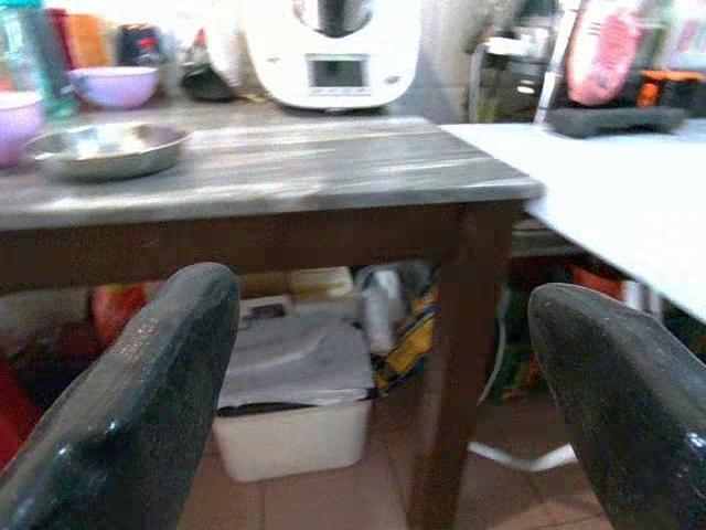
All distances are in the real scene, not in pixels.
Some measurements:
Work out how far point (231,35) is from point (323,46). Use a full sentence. The direct distance between point (231,35) and point (323,46) works out to 0.261 m.
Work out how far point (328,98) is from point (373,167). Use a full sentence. The direct distance between point (328,98) and point (373,167) works out to 0.303 m.
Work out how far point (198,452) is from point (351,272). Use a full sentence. The direct distance between point (198,452) and point (351,272) works out to 1.061 m.
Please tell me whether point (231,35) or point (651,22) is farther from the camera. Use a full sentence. Of point (231,35) and point (651,22), the one with the larger depth is point (231,35).
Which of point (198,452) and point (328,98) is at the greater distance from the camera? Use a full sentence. Between point (198,452) and point (328,98), the object deeper in the scene is point (328,98).
